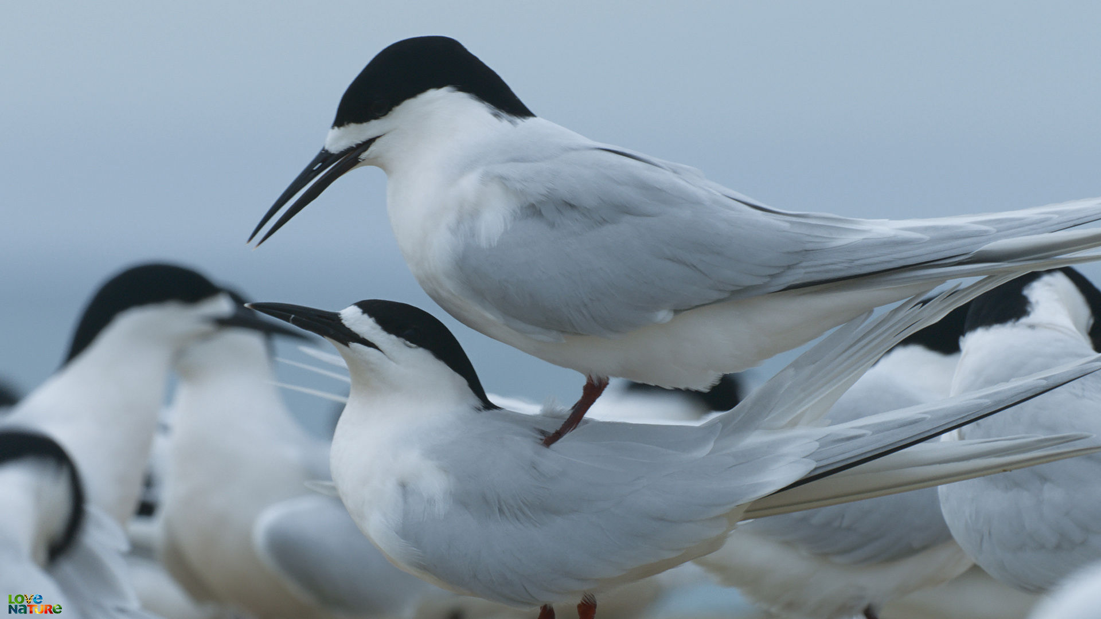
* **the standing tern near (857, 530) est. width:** 8 centimeters
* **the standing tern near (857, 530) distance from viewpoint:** 60 centimeters
